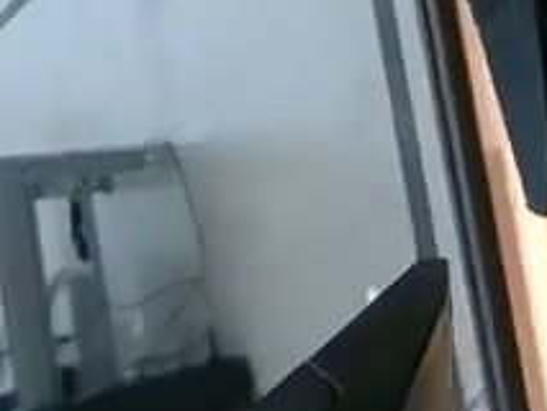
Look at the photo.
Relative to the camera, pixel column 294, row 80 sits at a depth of 87.8 in.
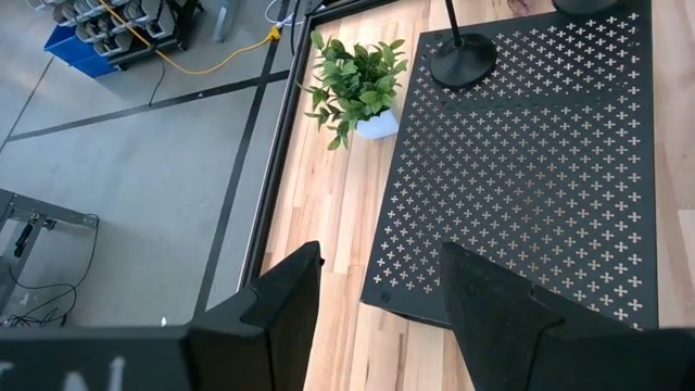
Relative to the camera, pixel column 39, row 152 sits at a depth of 123.7 in.
